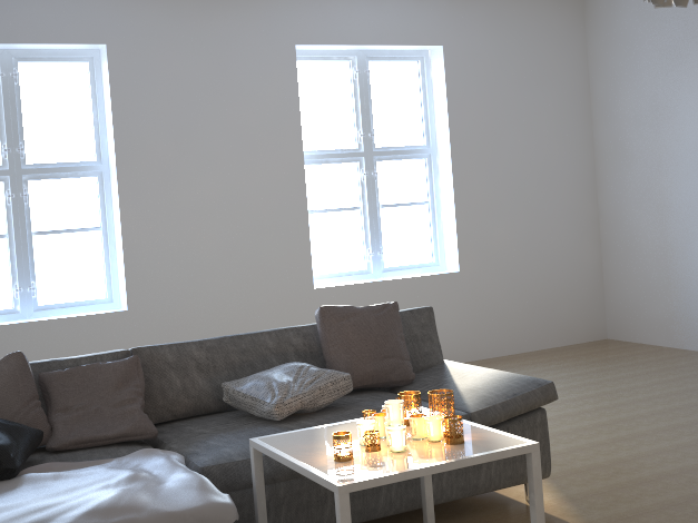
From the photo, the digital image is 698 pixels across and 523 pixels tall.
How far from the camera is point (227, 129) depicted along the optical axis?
21.8 ft

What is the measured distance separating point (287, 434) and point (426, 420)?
53 cm

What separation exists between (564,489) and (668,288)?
362cm

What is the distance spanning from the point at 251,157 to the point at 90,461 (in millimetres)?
3561

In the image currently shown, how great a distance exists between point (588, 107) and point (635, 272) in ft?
4.57

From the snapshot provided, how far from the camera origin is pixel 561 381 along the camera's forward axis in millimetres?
6493

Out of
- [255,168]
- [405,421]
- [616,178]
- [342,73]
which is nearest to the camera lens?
[405,421]

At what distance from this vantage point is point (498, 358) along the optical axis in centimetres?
755

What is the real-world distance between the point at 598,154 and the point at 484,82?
118 centimetres

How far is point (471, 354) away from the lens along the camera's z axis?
7.52 meters

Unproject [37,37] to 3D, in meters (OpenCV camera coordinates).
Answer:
(-1.93, -1.39, 6.11)

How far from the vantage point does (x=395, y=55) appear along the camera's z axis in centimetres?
742

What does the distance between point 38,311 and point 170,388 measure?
2561 mm

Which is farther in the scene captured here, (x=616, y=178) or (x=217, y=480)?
(x=616, y=178)

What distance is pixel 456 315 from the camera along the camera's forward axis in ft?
24.5

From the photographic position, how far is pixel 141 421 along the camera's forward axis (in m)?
3.83

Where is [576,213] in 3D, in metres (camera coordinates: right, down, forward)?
(1.83, -0.39, 7.93)

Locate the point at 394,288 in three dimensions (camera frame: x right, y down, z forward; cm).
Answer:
(33, 20, 723)

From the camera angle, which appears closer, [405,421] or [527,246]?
[405,421]

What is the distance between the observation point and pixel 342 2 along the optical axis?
700 cm

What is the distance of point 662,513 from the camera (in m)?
3.79

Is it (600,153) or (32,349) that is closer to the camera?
(32,349)

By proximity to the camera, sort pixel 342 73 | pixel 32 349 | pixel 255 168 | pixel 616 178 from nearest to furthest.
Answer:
pixel 32 349 < pixel 255 168 < pixel 342 73 < pixel 616 178
